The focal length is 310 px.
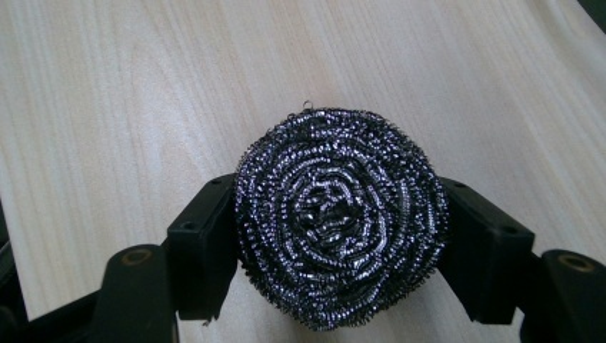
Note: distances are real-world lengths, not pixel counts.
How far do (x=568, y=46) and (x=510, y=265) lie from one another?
103 mm

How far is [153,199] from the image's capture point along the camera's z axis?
0.119 meters

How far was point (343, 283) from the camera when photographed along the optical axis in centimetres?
7.4

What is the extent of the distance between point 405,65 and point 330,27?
33 millimetres

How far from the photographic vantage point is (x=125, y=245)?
0.387 ft

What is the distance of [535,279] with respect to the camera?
6.4 cm

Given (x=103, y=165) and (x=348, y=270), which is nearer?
(x=348, y=270)

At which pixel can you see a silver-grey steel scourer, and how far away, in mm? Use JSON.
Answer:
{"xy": [342, 220], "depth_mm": 75}

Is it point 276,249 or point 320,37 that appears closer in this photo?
point 276,249

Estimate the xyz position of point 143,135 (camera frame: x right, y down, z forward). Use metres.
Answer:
(-0.063, -0.014, 0.122)

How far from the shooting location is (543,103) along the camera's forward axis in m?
0.116

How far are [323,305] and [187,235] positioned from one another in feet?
0.117

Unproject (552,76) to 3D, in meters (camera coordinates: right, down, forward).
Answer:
(0.095, -0.036, 0.117)

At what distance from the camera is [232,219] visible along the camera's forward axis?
0.082m

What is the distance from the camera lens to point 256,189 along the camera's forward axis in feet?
0.256

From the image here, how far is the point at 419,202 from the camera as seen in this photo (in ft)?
0.249

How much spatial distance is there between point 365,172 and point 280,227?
0.081 ft
